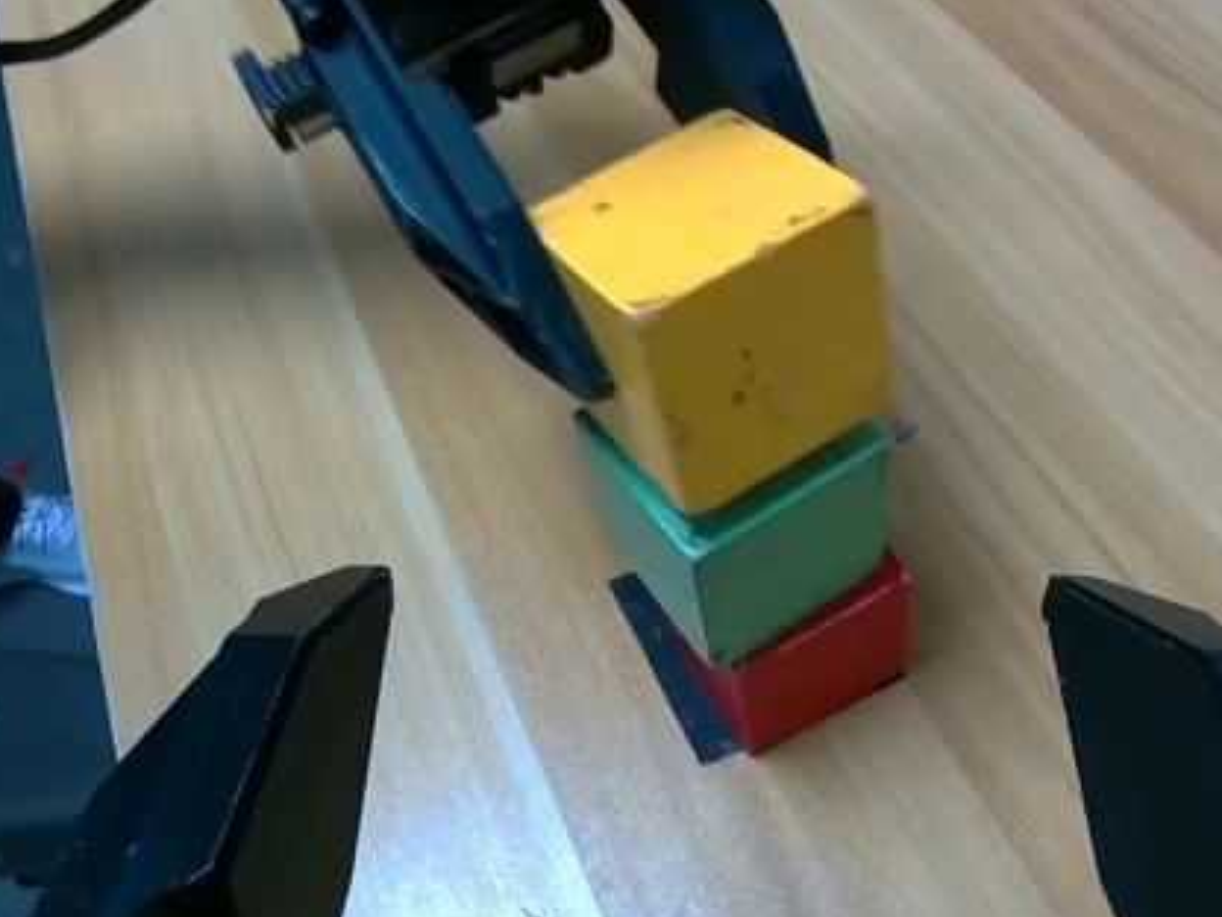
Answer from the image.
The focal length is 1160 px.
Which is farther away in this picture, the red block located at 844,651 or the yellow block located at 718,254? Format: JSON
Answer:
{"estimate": "red block"}
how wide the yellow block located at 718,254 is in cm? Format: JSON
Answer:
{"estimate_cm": 4.3}
